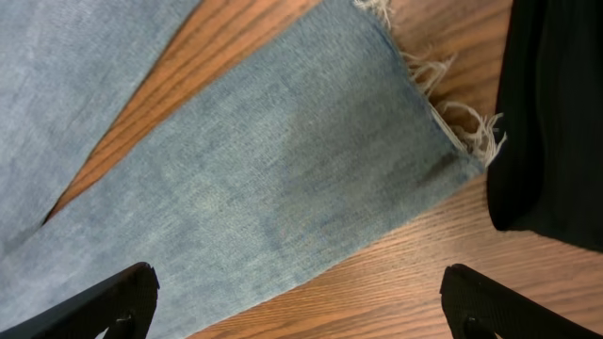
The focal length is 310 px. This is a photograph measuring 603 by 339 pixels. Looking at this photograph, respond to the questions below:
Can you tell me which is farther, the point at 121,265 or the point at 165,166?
the point at 121,265

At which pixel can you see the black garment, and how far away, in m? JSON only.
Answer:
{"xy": [556, 113], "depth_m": 0.145}

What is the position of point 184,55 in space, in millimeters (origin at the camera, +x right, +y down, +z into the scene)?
(-72, -71, 190)

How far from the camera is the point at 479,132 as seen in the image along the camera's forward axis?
0.521ft

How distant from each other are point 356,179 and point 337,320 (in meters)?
0.130

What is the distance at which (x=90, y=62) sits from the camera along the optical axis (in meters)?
0.209

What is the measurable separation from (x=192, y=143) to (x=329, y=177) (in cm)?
9.8

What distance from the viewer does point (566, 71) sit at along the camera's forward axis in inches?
5.41

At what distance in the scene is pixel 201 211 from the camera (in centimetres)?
23.9

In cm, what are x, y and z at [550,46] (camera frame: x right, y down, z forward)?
(11.3, -5.4, 13.5)

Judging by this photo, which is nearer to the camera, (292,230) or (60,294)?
(292,230)

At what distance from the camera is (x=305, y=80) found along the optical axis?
17.6 centimetres

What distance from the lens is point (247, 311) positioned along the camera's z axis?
275mm

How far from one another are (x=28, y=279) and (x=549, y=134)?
0.493 metres

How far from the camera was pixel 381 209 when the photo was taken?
19.5 cm

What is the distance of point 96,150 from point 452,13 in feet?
0.864

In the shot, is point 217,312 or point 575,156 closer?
point 575,156

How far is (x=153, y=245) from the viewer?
0.890 feet
